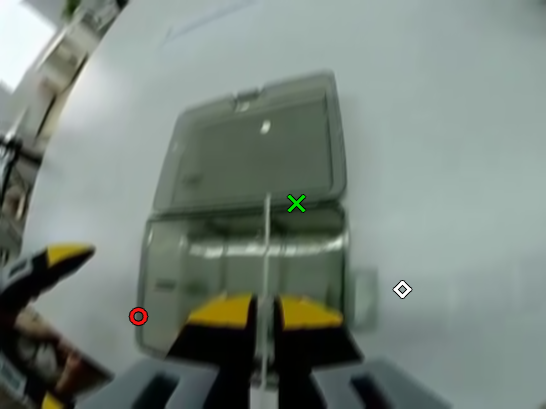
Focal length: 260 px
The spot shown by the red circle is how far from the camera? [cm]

Around 18.0 cm

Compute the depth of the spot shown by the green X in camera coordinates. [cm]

Around 16.5 cm

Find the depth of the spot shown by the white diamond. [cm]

Around 15.9 cm

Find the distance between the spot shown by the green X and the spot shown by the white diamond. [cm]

Around 9.5 cm

